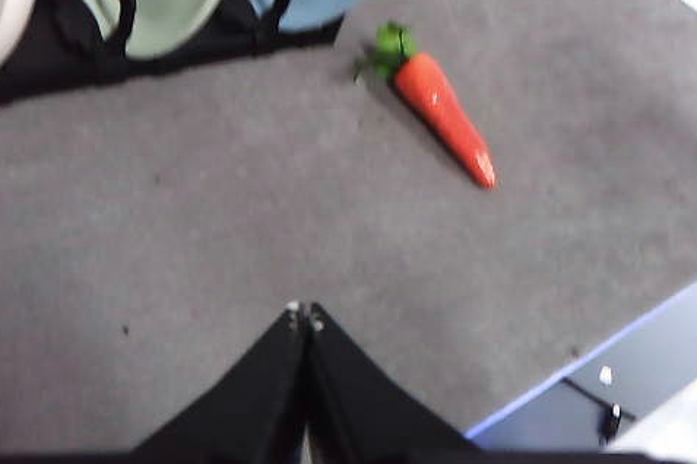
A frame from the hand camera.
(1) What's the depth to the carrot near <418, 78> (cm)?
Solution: I'd estimate 59.0 cm.
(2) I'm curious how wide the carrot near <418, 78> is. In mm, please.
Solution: Best guess: 37 mm.
